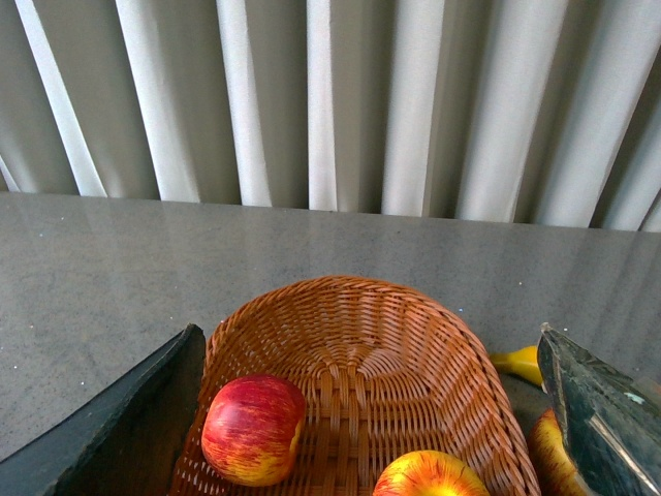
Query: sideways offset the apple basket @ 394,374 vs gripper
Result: 5.1 centimeters to the right.
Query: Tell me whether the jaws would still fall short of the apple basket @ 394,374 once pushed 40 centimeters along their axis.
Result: No.
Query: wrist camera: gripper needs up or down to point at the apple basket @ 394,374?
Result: Down.
